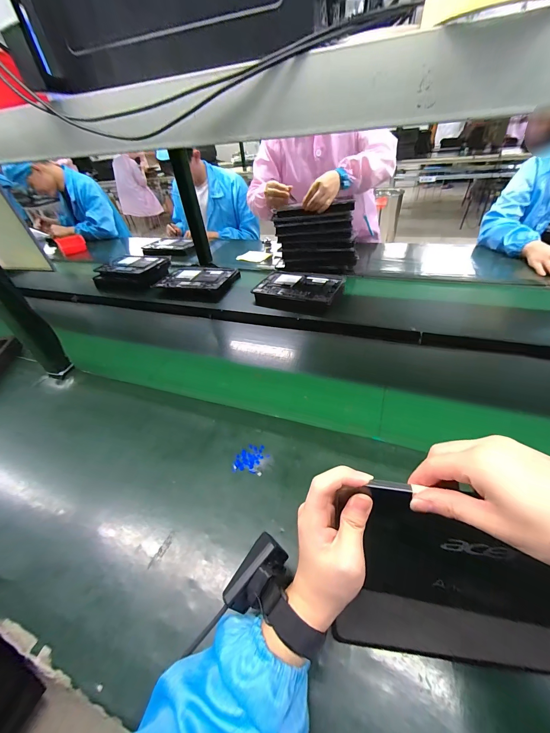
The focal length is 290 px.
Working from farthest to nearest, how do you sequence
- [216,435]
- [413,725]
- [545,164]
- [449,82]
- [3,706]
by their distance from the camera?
1. [545,164]
2. [3,706]
3. [216,435]
4. [413,725]
5. [449,82]

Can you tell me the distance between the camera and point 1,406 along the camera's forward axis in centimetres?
63.7

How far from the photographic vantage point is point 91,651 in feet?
1.023

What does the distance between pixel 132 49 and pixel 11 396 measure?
71.6 cm

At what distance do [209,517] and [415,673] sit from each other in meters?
0.280

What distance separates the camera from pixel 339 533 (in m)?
0.250

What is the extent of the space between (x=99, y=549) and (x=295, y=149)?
122.9 centimetres

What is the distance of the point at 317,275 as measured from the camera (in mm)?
940

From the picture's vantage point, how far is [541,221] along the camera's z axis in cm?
109.3

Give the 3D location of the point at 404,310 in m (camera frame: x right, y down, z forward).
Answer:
(0.465, -0.200, 1.034)

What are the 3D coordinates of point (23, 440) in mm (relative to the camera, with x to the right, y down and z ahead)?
(-538, 158, 615)

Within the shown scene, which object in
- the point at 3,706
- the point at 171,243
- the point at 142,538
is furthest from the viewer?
the point at 171,243

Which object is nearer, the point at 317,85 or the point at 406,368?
the point at 317,85

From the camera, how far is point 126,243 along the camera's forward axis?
178.1 centimetres

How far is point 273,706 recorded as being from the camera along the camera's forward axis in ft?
0.713

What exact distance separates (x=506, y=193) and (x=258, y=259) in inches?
38.67

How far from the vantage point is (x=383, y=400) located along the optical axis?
54.3 cm

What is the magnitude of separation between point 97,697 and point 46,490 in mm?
309

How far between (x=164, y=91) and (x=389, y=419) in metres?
0.538

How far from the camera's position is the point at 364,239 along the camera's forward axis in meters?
1.164

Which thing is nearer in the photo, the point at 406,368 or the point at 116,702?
the point at 116,702

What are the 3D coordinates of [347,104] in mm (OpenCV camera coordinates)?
(59, -213, 233)

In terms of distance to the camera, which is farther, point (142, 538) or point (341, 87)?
point (142, 538)
